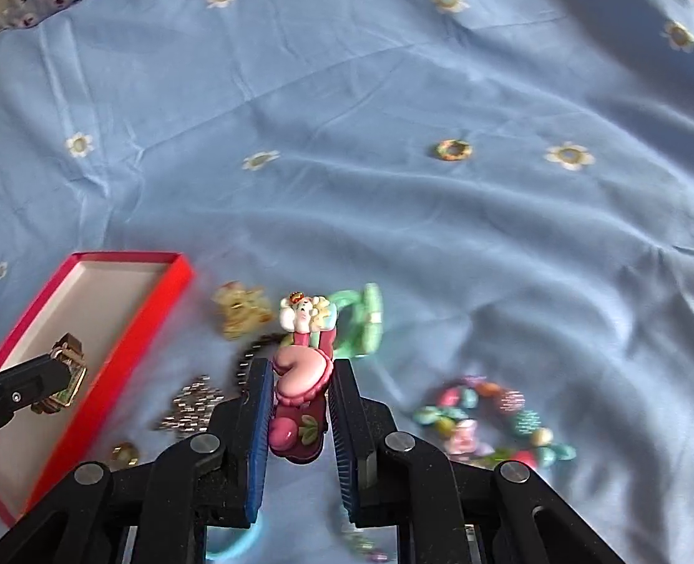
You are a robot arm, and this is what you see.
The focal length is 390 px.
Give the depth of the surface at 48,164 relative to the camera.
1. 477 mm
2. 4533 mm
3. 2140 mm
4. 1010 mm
1.
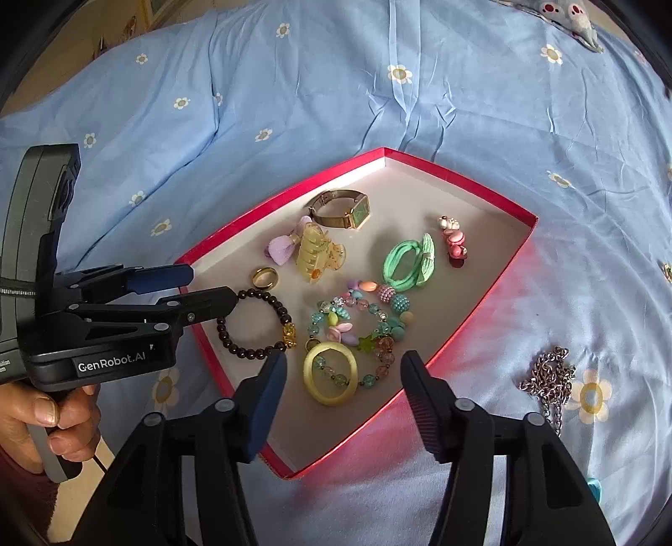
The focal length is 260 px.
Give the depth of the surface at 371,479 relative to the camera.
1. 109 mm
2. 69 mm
1.
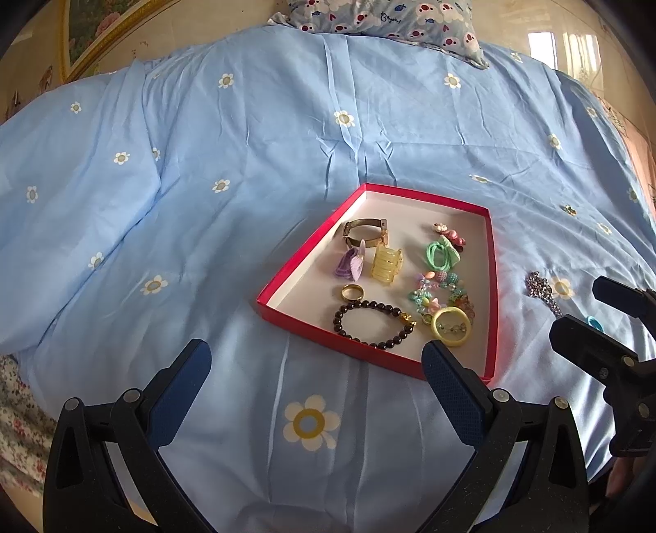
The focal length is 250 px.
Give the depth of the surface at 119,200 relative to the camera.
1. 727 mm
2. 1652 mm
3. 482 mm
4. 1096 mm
3.
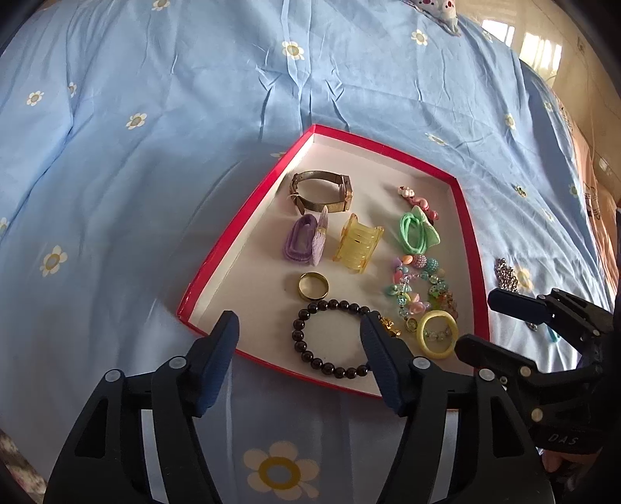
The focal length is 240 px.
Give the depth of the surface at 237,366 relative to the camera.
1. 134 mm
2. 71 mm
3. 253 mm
1.
